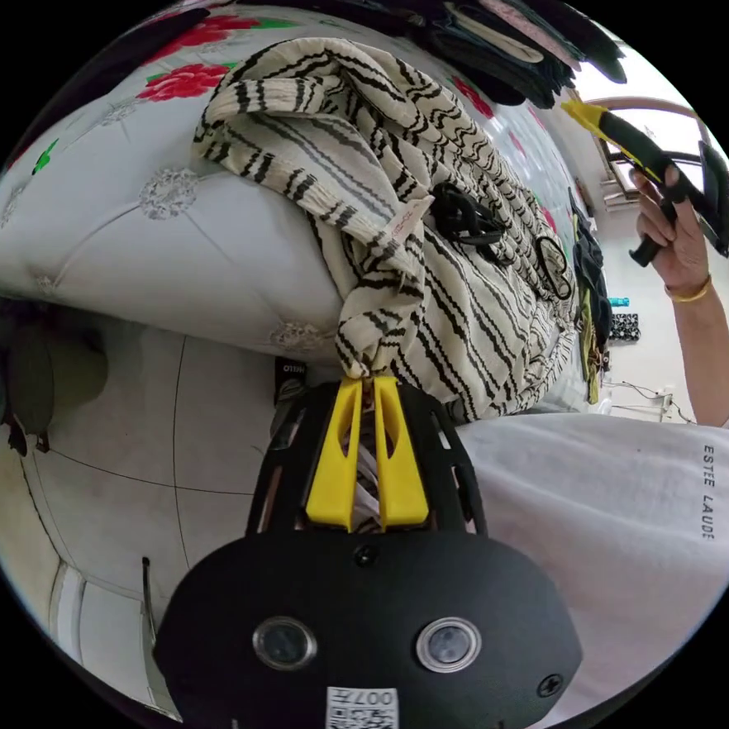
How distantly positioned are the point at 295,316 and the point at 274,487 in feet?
0.28

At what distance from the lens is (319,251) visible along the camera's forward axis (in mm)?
109

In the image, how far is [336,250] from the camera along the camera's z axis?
4.27 inches

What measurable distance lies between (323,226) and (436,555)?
0.13 m

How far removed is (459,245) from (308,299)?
13.1 centimetres

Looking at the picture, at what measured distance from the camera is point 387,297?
114 mm

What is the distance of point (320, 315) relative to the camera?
0.402 ft

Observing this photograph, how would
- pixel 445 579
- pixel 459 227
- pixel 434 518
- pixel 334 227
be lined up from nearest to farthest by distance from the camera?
pixel 445 579, pixel 434 518, pixel 334 227, pixel 459 227

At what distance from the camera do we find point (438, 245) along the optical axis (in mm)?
142

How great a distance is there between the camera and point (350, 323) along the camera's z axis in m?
0.11

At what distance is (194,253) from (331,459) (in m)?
0.11

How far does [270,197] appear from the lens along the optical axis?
0.09m

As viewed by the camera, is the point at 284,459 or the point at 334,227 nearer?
the point at 284,459

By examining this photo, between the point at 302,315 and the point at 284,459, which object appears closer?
the point at 284,459

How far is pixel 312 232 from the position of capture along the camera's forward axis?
4.17 inches

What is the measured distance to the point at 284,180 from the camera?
90 millimetres

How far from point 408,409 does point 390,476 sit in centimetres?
3.3

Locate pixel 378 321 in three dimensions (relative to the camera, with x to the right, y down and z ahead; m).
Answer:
(0.007, -0.021, 0.114)

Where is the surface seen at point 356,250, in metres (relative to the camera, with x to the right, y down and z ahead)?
(-0.004, -0.057, 0.110)

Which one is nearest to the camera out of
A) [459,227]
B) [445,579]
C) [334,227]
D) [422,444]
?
[445,579]

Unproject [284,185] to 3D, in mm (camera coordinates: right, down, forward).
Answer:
(-39, -88, 92)

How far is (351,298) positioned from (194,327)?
0.305 feet

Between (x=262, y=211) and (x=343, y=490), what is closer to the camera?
(x=343, y=490)
